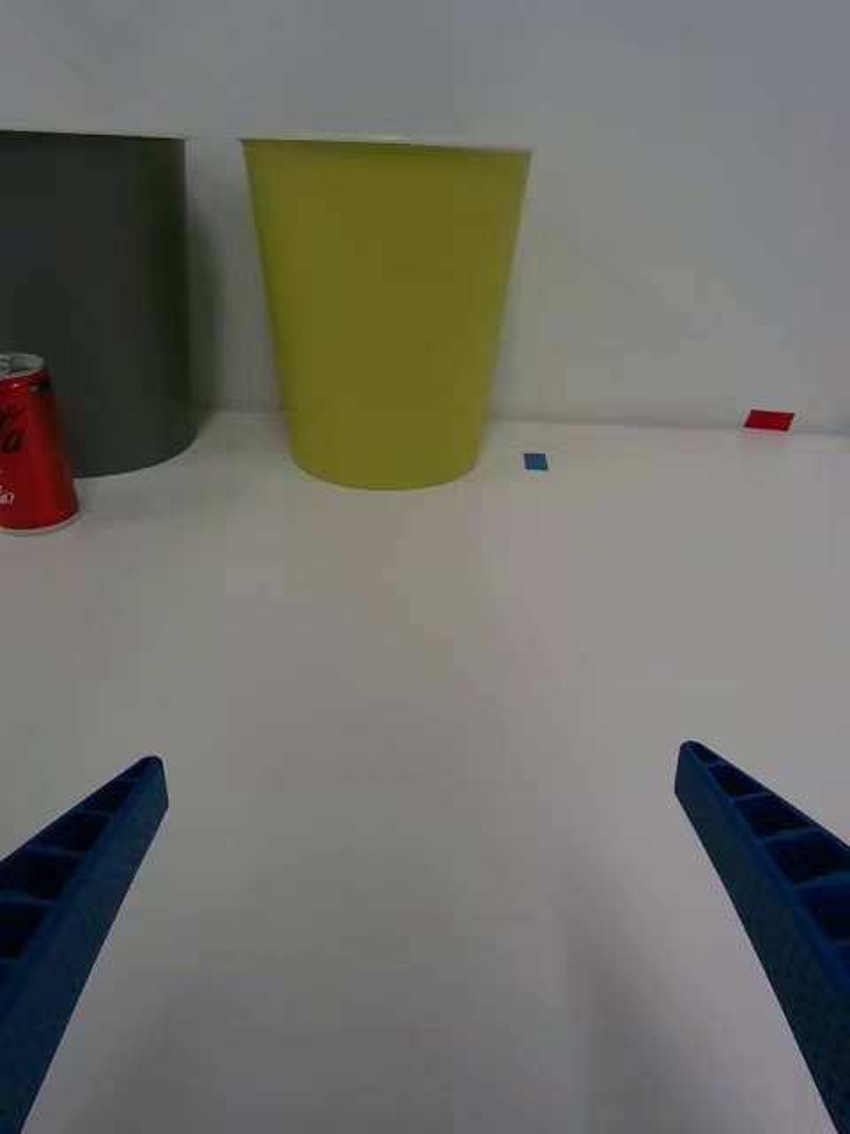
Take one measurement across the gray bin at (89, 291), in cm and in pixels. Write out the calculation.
Real span ≈ 22.8 cm
Edge pixels: (87, 135), (102, 475)
Span in the image = √((102 - 87)² + (475 - 135)²) = 340 px
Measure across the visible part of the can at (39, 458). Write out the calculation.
Real span ≈ 10.9 cm
Edge pixels: (39, 357), (39, 530)
Span in the image = 530 - 357 = 173 px
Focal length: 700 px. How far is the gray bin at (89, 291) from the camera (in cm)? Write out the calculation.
Distance = focal length · real span / span in the image = 700 · 22.8 / 340 = 46.9 cm
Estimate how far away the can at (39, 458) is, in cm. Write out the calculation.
Distance = focal length · real span / span in the image = 700 · 10.9 / 173 = 44.1 cm
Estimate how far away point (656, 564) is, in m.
0.446
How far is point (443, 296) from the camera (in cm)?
45.0
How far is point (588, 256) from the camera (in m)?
0.595
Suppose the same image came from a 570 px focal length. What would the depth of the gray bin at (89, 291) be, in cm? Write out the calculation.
Distance = focal length · real span / span in the image = 570 · 22.8 / 340 = 38.2 cm
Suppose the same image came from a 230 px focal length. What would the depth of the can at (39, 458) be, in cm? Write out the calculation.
Distance = focal length · real span / span in the image = 230 · 10.9 / 173 = 14.5 cm
